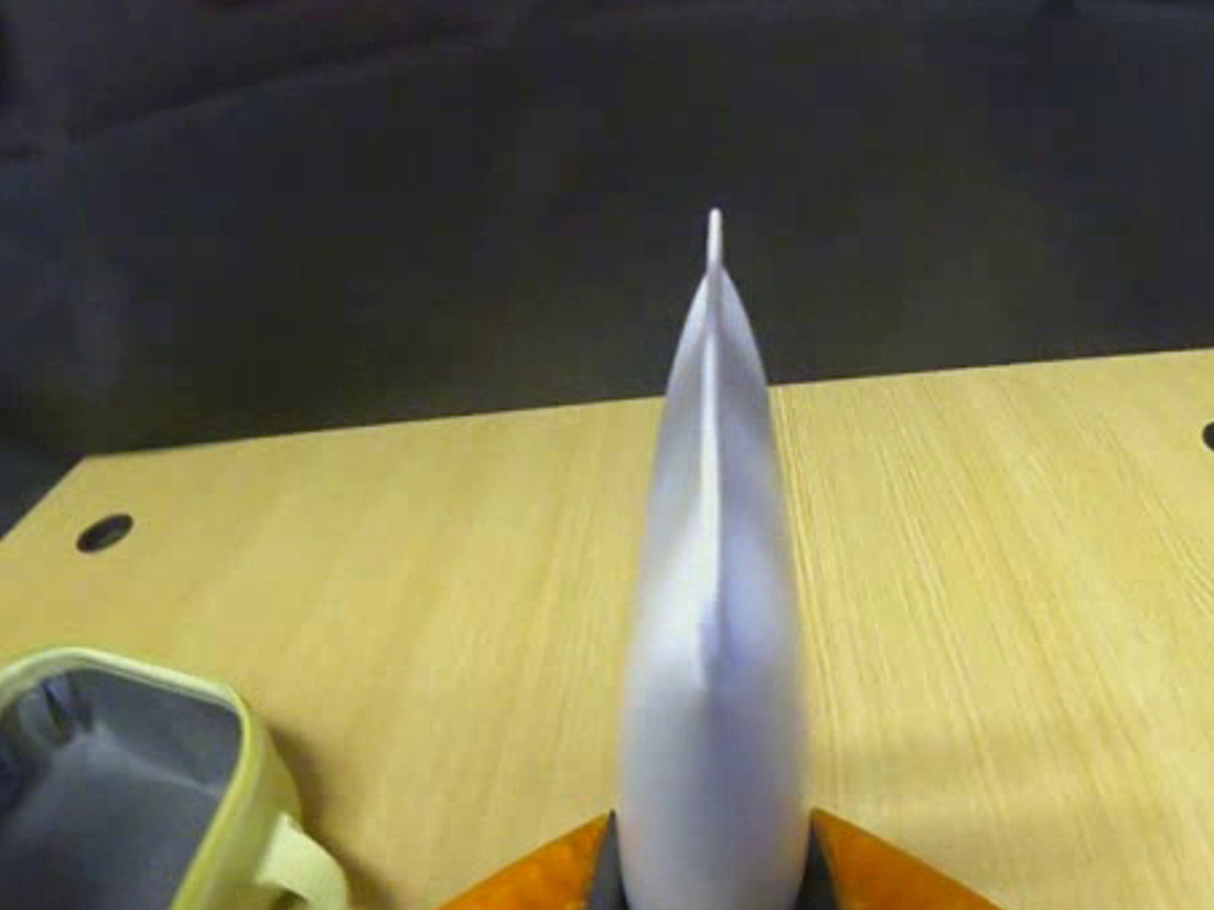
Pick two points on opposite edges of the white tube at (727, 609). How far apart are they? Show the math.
Actual size ≈ 2.1 cm
Opposite edges: (637, 609), (796, 609)
Size in the image = 796 − 637 = 159 px
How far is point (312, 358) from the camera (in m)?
0.59
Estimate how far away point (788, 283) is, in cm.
56.6
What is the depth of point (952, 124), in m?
0.48
